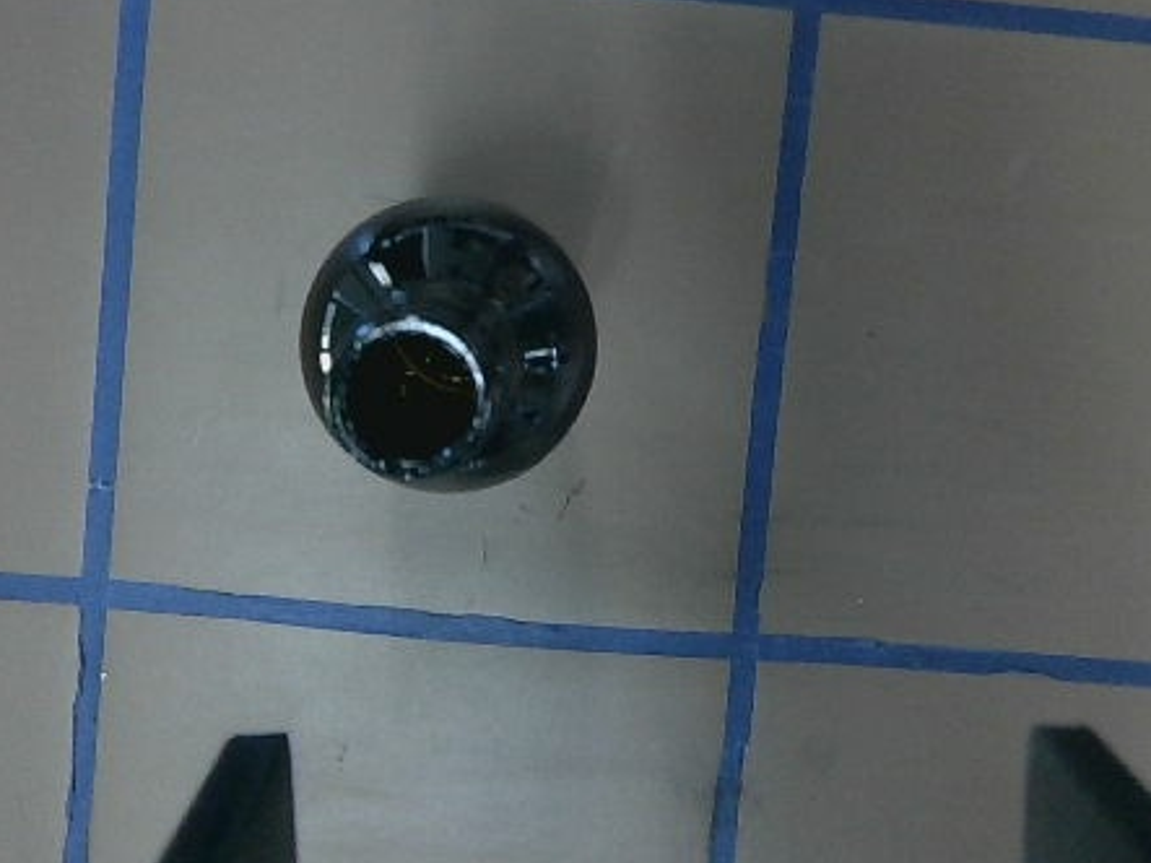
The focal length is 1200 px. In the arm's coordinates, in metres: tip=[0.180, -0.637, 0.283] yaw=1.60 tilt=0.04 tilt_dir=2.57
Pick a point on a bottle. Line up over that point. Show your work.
Bottle: pixel (450, 328)
Spot straight below the gripper: (572, 429)
Gap right in the picture ≈ -0.029 m
Gap up in the picture ≈ 0.054 m
Picture right, in the arm's axes = (cos(yaw), sin(yaw)) = (cos(1.60), sin(1.60)) = (-0.029, 1.000)
Picture up, in the arm's axes = (-sin(yaw), cos(yaw)) = (-1.000, -0.029)
Move = gap right · picture right + gap up · picture up = -0.029 · (-0.029, 1.000) + 0.054 · (-1.000, -0.029) = (-0.053, -0.031) m
Goal = tip + move = (0.180, -0.637) + (-0.053, -0.031) = (0.127, -0.668) m
Distance to move = √((-0.053)² + (-0.031)²) = 0.061 m
Lined up before the move (within 0.02 m)? 0.061 ≥ 0.02, so no
